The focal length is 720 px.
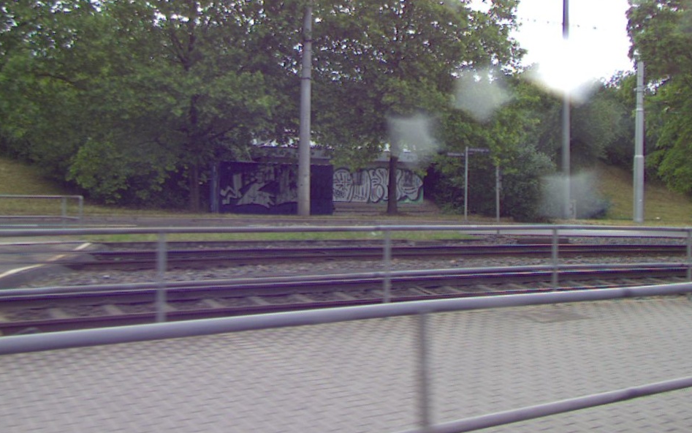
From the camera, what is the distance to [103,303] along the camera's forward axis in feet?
27.4

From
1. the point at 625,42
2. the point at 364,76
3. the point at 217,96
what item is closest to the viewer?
the point at 217,96

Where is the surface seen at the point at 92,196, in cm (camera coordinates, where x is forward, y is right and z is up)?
(3947, -1431, 105)

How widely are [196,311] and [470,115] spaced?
26.5 m

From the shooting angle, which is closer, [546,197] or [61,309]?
[61,309]

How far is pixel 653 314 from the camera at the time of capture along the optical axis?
26.2 ft

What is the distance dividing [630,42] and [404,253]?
33.7 metres

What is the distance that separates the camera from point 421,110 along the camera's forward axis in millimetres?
30767

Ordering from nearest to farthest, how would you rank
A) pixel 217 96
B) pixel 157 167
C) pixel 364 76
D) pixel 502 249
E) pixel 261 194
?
pixel 502 249 → pixel 217 96 → pixel 364 76 → pixel 157 167 → pixel 261 194

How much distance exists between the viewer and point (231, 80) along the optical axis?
26.3 m

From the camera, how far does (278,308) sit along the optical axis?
324 inches

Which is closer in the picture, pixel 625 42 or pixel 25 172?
pixel 25 172

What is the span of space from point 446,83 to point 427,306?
27.3 metres

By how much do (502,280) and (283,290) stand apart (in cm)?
384

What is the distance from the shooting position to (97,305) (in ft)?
27.2

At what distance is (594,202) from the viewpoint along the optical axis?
49.3 meters

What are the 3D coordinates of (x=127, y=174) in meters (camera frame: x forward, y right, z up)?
(39.90, -12.46, 2.28)

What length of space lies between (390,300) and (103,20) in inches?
839

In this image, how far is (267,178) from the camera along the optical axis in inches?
1436

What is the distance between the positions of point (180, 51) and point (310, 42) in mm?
6928

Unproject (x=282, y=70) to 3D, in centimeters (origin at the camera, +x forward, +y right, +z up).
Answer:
(3269, -295, 645)

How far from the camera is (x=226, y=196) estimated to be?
118 ft

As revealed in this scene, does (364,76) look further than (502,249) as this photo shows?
Yes
